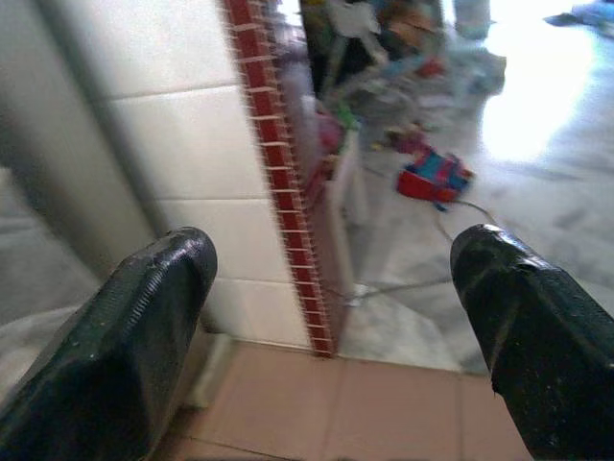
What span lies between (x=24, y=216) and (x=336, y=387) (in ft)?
2.31

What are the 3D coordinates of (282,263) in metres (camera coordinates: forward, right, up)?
(0.854, -0.058, -0.072)

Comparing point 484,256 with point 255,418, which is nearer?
point 484,256

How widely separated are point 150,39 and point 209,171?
0.25 m

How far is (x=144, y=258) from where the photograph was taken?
7.6cm

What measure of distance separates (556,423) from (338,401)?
893 mm

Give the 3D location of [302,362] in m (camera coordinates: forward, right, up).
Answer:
(0.976, -0.016, -0.329)

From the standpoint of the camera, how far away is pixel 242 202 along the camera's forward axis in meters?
0.79

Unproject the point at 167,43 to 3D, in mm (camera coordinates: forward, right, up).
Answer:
(641, -233, 307)

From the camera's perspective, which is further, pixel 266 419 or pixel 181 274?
pixel 266 419

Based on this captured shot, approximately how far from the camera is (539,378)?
0.07 m

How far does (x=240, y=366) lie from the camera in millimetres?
994

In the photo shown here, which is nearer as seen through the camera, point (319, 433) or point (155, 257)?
point (155, 257)

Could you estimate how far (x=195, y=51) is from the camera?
2.076 ft

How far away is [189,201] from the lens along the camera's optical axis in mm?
837

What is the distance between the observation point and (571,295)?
66 millimetres

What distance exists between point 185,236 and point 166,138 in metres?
0.74

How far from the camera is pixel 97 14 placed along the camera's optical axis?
64.8 centimetres

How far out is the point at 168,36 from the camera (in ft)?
2.08

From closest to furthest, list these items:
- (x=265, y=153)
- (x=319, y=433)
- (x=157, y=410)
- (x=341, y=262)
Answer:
(x=157, y=410) → (x=265, y=153) → (x=319, y=433) → (x=341, y=262)

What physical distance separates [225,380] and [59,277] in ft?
1.79

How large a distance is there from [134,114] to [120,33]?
14.7 cm

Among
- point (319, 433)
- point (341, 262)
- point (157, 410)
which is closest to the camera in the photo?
point (157, 410)
